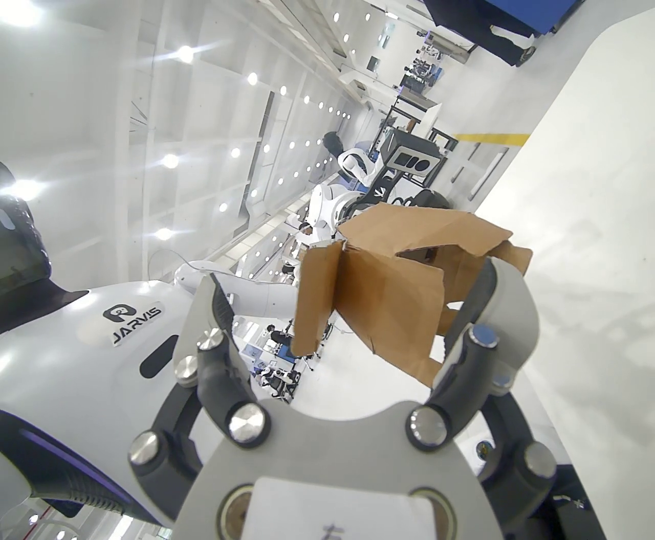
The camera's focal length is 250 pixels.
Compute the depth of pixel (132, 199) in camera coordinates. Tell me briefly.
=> From the lens, pixel (132, 199) is about 3.99 meters away.
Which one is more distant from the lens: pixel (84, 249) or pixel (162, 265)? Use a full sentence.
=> Between pixel (84, 249) and pixel (162, 265), the one lying at greater depth is pixel (162, 265).
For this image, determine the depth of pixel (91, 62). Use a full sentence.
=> From the viewpoint of this photo, pixel (91, 62) is 2.71 meters away.
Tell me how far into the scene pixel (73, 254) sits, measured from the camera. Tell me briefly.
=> The camera's distance to pixel (73, 254) comes out to 3.48 meters.
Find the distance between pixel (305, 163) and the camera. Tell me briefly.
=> Pixel (305, 163) has a depth from the camera of 7.26 meters.
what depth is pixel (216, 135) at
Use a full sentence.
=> The estimated depth of pixel (216, 135) from the camera is 4.91 meters.
